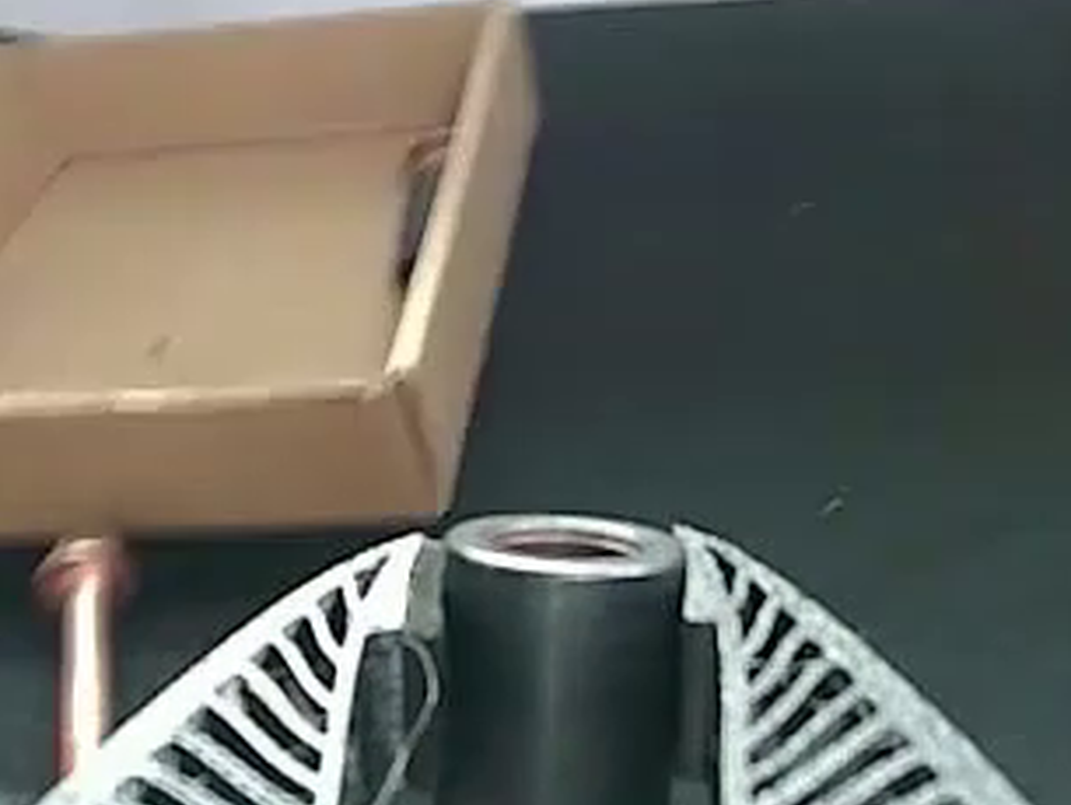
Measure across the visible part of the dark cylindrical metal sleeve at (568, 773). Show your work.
True span ≈ 1.8 cm
Edges: (440, 766), (675, 779)
Apparent span = √((675 - 440)² + (779 - 766)²) = 235 px
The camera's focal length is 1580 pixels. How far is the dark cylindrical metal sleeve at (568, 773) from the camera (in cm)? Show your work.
Depth = focal length × true span / apparent span = 1580 × 1.8 / 235 = 12.1 cm
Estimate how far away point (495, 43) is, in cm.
43.4
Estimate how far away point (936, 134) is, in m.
0.45
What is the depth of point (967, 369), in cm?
36.4
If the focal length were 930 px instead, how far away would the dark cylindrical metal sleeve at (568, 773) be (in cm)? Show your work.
Depth = focal length × true span / apparent span = 930 × 1.8 / 235 = 7.1 cm
